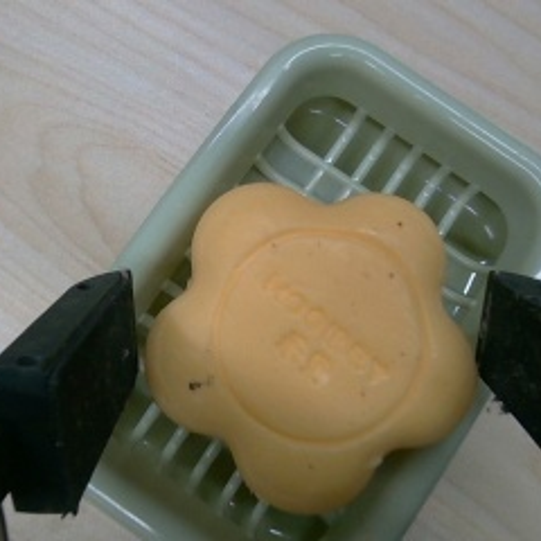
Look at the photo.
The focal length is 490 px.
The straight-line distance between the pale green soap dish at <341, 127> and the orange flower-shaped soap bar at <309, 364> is 7.5 cm.
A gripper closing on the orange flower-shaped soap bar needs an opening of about 5.2 cm.
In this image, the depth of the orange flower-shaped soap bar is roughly 7.6 cm.
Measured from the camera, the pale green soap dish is 12.8 cm away.
